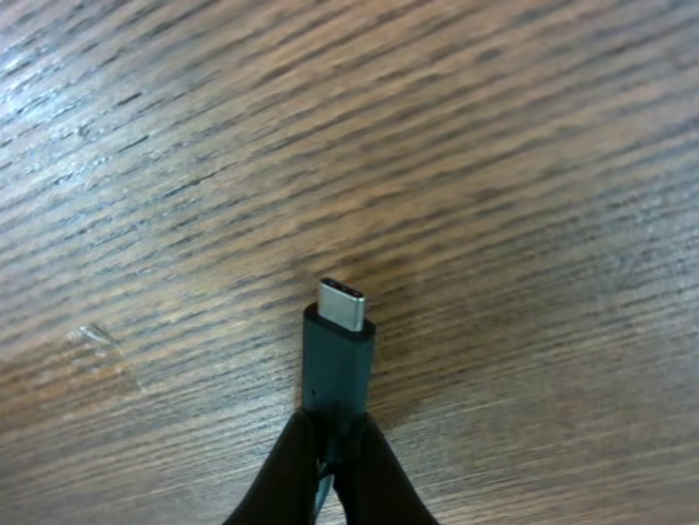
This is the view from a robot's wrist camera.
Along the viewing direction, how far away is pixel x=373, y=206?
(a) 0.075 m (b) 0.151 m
(a)
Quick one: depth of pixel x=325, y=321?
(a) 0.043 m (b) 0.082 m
(b)
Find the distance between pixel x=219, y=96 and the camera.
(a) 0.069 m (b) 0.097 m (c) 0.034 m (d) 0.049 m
(a)
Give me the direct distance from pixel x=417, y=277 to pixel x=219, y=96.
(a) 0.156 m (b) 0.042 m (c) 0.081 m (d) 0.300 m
(b)
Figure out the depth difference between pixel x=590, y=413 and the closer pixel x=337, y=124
0.022 m
